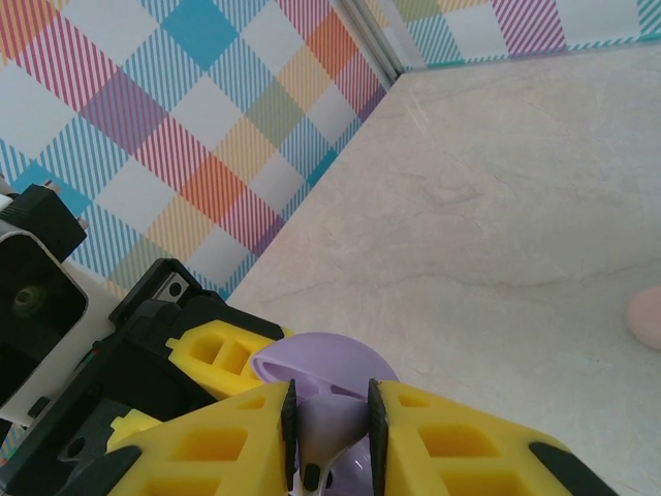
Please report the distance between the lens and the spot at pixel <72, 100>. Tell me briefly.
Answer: About 549 mm from the camera.
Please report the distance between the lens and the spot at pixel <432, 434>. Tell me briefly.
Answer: About 69 mm from the camera.
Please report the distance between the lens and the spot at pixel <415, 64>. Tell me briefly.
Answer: About 788 mm from the camera.
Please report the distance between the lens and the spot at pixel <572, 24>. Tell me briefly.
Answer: About 531 mm from the camera.
